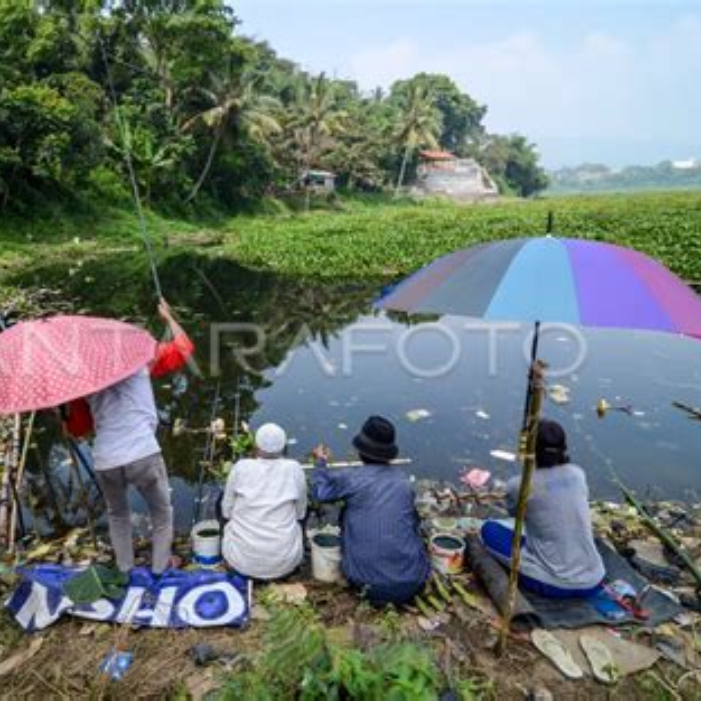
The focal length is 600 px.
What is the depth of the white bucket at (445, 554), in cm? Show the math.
Opposite edges: (447, 533), (447, 574)
True size ≈ 25.5 cm
Size in pixels = 574 − 533 = 41 px
Distance = focal length × true size / size in pixels = 600 × 25.5 / 41 = 373.2 cm
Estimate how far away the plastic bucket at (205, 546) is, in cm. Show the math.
Opposite edges: (205, 519), (205, 567)
True size ≈ 30.7 cm
Size in pixels = 567 − 519 = 48 px
Distance = focal length × true size / size in pixels = 600 × 30.7 / 48 = 383.8 cm
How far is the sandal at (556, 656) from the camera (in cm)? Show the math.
Opposite edges: (533, 629), (583, 677)
True size ≈ 35.5 cm
Size in pixels = √((583 − 533)² + (677 − 629)²) = 69 px
Distance = focal length × true size / size in pixels = 600 × 35.5 / 69 = 308.7 cm
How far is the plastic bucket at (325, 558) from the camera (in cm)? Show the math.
Opposite edges: (324, 527), (329, 583)
True size ≈ 34.0 cm
Size in pixels = √((329 − 324)² + (583 − 527)²) = 56 px
Distance = focal length × true size / size in pixels = 600 × 34.0 / 56 = 364.3 cm
